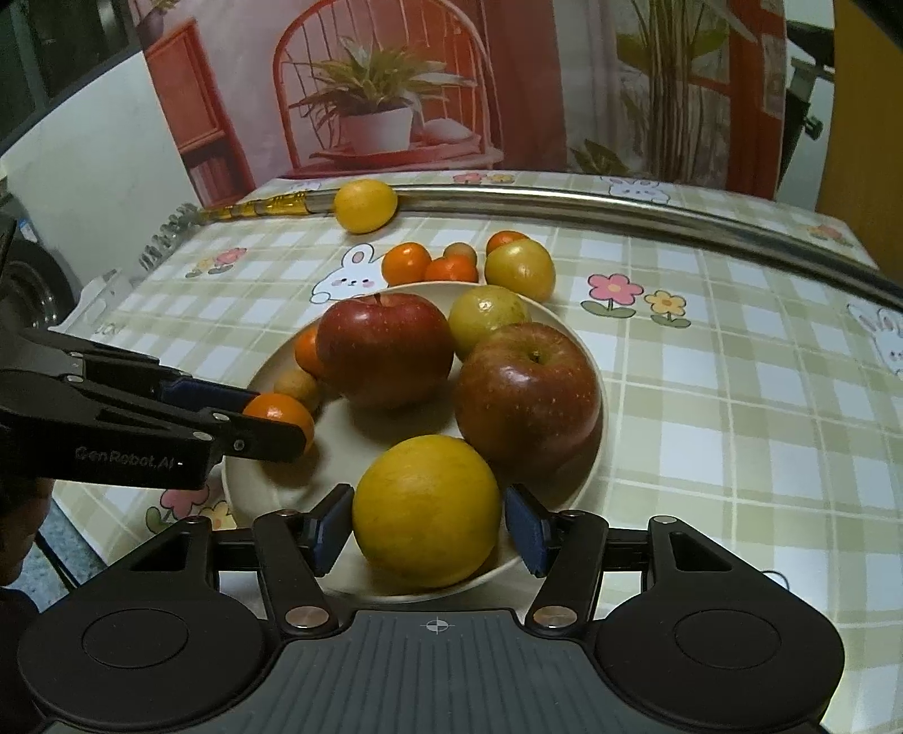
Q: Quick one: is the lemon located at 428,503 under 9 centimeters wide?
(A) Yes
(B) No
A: A
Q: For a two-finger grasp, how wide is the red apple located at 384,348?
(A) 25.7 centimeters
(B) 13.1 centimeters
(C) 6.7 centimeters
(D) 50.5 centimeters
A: C
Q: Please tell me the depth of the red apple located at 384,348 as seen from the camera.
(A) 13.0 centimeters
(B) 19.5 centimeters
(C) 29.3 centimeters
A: B
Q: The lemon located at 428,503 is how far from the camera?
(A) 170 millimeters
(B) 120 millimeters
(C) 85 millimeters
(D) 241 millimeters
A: B
